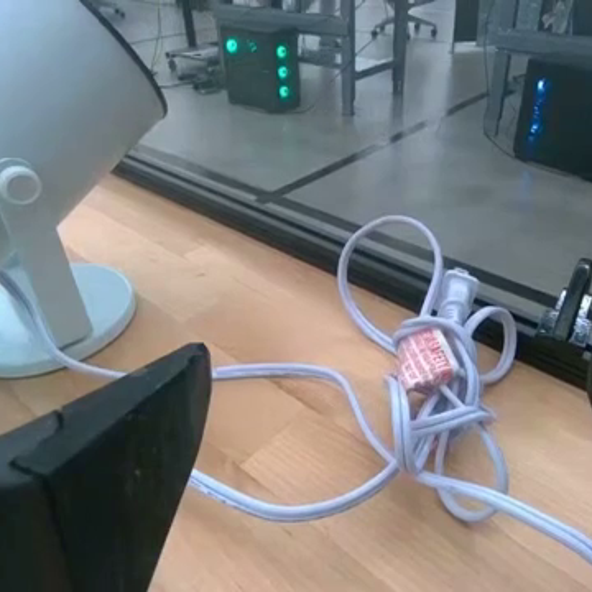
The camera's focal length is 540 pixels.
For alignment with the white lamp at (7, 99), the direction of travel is left.
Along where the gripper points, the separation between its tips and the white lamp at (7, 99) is 15.8 centimeters.
